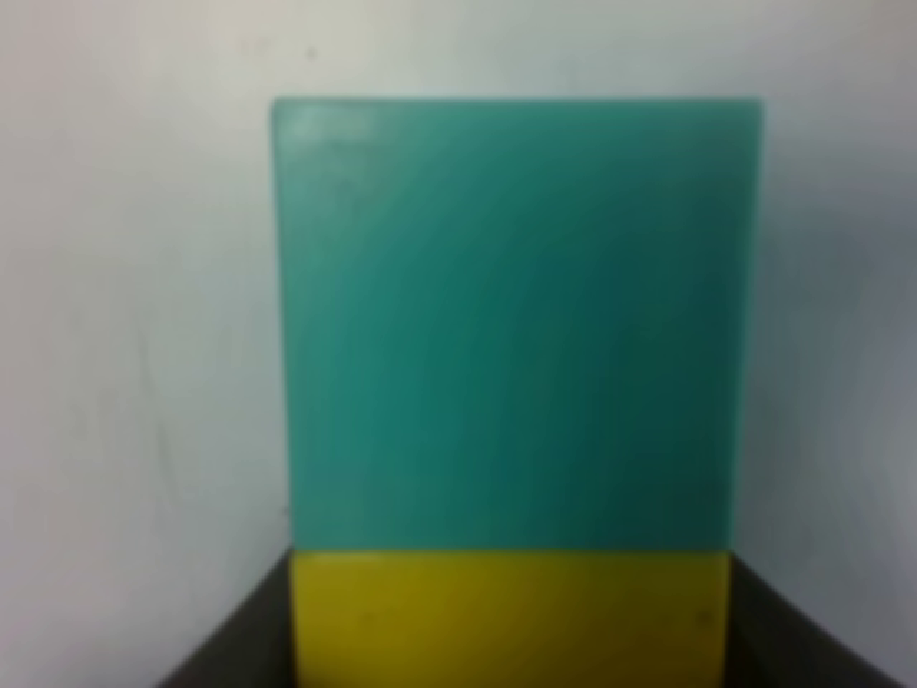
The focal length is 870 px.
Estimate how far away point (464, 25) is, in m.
0.105
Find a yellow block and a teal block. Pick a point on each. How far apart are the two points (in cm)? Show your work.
Yellow block: at (393, 619), depth ~ 9.2 cm
Teal block: at (513, 280), depth ~ 8.4 cm
Offset in the image plane ~ 3.7 cm
Depth offset = 9.2 - 8.4 = 0.8 cm
Distance = sqrt(offset in the image plane**2 + depth offset**2) = sqrt(3.7**2 + 0.8**2) = 3.8 cm
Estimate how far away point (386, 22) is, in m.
0.105
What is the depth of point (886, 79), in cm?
10.6
